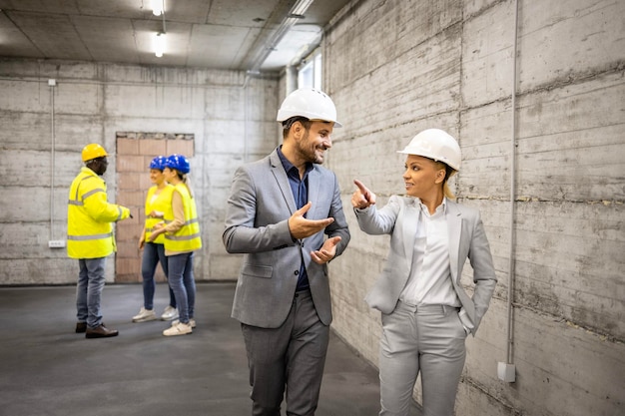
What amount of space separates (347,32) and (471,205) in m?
2.84

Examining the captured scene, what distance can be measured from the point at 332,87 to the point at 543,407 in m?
4.04

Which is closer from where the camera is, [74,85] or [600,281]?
[600,281]

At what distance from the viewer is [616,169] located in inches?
84.9

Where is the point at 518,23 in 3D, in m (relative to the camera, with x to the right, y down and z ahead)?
(1.00, -0.89, 2.73)

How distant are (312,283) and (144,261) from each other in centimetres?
392

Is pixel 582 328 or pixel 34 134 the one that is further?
pixel 34 134

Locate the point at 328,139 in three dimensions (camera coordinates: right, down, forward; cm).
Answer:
(7, -29, 241)

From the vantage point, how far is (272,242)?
2.14m

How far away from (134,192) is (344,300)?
4.38m

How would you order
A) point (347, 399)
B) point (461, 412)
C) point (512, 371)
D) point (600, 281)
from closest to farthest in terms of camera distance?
point (600, 281) → point (512, 371) → point (461, 412) → point (347, 399)

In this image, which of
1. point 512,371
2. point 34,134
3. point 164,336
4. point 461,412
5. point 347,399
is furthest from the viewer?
point 34,134

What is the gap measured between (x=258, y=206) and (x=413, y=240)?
66 cm

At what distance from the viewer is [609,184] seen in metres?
2.19

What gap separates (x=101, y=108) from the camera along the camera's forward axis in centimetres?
838

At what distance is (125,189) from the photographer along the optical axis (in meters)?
8.45

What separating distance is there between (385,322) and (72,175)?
7.12 m

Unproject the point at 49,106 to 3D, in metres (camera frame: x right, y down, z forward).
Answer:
(-3.83, -1.48, 8.20)

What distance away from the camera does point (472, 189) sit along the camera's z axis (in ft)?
10.5

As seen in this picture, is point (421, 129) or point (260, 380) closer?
point (260, 380)

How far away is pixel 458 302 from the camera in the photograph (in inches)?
90.0

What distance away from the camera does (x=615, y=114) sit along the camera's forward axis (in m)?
2.16

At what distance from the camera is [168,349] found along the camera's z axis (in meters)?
5.07
